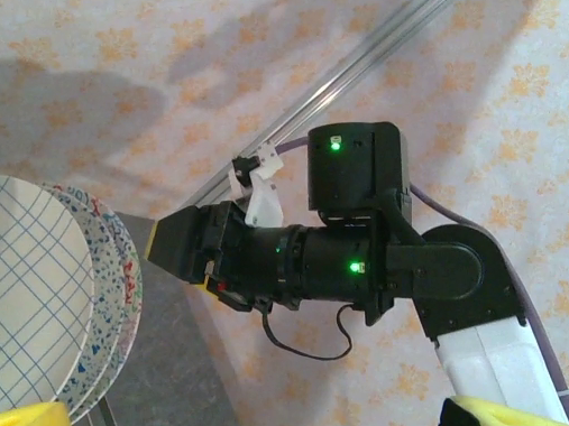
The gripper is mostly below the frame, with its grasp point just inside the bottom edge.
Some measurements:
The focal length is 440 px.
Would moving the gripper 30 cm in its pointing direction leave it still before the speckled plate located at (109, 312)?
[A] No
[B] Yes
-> [A] No
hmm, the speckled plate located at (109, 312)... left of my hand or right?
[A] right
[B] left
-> [B] left
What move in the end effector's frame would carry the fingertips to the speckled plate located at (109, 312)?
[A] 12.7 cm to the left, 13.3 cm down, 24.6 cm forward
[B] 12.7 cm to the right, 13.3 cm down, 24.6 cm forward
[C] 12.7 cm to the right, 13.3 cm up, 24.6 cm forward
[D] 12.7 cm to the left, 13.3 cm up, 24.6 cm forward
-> [A] 12.7 cm to the left, 13.3 cm down, 24.6 cm forward
